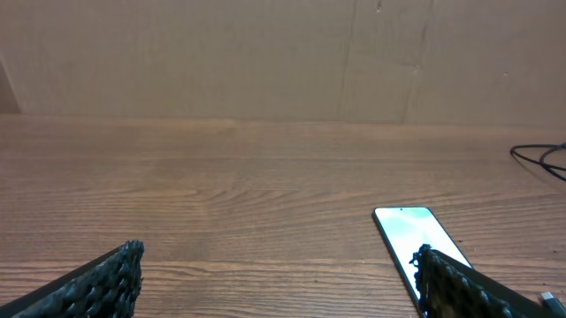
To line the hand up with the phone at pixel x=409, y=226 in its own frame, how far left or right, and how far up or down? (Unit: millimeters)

The gripper should go 150 mm right and 150 mm down.

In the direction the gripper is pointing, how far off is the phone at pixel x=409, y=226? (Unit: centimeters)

20.1 cm along the approach axis.

